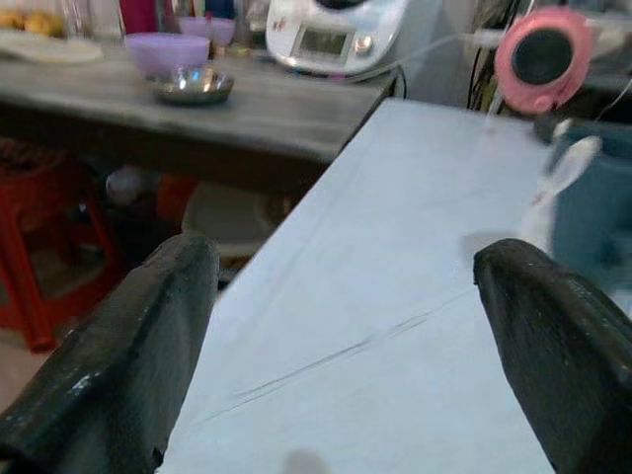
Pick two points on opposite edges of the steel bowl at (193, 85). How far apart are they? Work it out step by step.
True size ≈ 12.2 cm
Edge pixels: (151, 89), (234, 83)
Apparent size = sqrt((234 - 151)^2 + (89 - 83)^2) = 83 px
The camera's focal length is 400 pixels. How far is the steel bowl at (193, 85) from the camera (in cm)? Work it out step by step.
Depth = focal length * true size / apparent size = 400 * 12.2 / 83 = 58.8 cm
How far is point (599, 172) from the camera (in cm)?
22.2
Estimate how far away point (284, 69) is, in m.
0.873
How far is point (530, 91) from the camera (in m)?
0.661
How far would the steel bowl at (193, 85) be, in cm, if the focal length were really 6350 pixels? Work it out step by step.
Depth = focal length * true size / apparent size = 6350 * 12.2 / 83 = 933.4 cm
